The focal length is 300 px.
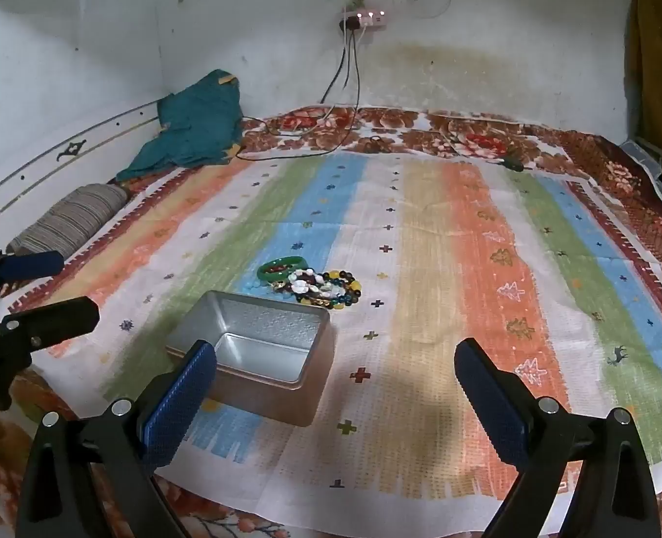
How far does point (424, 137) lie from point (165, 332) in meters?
0.91

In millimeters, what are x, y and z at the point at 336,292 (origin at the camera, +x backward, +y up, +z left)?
(-396, -31, -8)

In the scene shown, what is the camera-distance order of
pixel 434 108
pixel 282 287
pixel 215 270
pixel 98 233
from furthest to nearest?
pixel 434 108, pixel 98 233, pixel 215 270, pixel 282 287

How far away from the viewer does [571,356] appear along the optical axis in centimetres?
26.5

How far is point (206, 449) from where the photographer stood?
0.22 meters

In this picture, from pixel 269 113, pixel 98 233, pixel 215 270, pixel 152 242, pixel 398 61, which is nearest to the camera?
pixel 215 270

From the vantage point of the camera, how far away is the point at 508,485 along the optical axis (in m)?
0.17

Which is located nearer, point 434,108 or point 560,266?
point 560,266

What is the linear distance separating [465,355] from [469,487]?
0.578ft

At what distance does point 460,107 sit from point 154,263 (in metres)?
1.10

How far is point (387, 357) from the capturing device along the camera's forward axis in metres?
0.30

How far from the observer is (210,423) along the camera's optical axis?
24.5 centimetres

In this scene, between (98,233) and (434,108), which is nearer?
(98,233)

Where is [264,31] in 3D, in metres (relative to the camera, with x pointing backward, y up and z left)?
(-0.921, 0.962, 0.281)

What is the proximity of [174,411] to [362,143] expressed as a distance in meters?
0.95

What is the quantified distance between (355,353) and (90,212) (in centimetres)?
78.5

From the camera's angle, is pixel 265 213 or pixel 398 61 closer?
pixel 265 213

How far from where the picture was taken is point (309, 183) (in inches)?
27.07

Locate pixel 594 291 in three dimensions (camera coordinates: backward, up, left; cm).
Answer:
(-34.2, -3.9, -42.1)

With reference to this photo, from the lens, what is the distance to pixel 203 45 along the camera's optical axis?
0.99 m

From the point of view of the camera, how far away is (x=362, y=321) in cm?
35.1

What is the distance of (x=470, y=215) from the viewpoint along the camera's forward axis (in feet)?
1.73

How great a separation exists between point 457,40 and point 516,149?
18.34 inches
